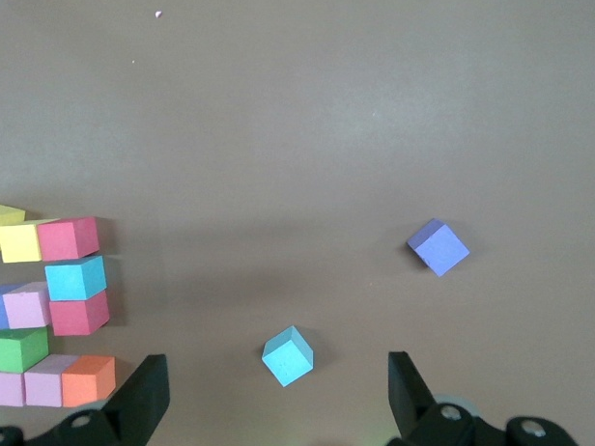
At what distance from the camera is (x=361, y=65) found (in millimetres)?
573

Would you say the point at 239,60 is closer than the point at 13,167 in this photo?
Yes

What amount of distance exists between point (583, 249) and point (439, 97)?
0.344 meters

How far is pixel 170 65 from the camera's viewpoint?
590 mm

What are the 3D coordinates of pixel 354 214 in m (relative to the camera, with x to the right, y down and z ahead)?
(0.092, -0.014, 0.612)

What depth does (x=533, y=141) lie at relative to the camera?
576mm

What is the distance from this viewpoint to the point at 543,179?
1.917ft

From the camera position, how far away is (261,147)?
1.976 ft

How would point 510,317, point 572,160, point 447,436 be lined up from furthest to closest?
point 510,317 > point 572,160 > point 447,436

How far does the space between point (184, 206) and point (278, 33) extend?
31.3 centimetres

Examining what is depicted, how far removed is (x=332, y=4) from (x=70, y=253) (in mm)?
566

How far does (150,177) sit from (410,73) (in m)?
0.448

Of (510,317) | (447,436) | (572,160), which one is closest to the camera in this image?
(447,436)

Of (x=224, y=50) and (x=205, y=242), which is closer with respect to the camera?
(x=224, y=50)

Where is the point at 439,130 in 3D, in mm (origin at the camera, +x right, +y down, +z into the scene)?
(222, -145, 582)

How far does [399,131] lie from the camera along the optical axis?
0.586 metres

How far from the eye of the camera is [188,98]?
1.959ft

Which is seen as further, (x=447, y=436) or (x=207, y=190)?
(x=207, y=190)

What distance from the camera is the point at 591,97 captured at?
0.560 m

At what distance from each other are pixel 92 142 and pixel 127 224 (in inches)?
5.77

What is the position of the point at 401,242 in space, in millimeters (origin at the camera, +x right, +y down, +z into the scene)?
(171, 33, 615)

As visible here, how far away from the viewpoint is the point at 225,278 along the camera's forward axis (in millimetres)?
643

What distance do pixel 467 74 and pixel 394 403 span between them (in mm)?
566
